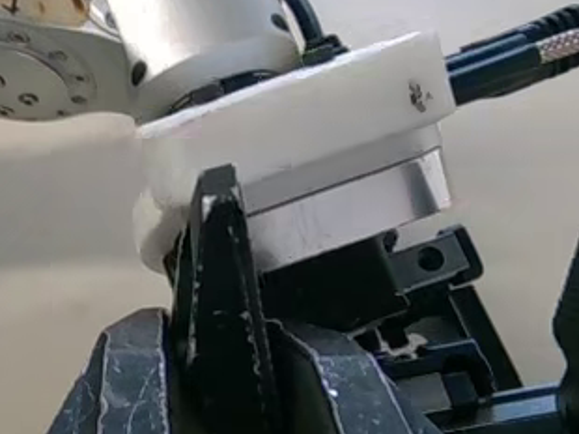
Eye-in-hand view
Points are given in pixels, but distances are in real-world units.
Euclidean the spot at pixel (103,418)–the spot at pixel (185,12) ... 13 centimeters
front-most of the spot at pixel (129,79), the spot at pixel (456,268) ... The spot at pixel (456,268)
the spot at pixel (172,191) depth ... 11 centimeters
